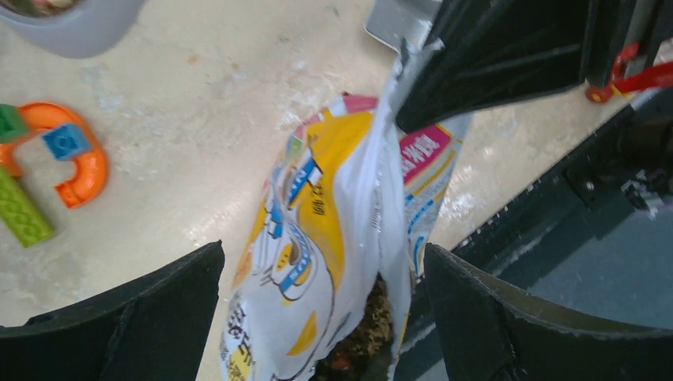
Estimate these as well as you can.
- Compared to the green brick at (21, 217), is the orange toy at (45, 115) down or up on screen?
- up
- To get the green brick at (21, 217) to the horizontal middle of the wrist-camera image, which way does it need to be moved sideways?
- right
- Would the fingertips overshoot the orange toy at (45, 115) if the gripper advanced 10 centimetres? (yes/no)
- no
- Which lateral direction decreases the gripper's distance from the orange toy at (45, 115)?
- left
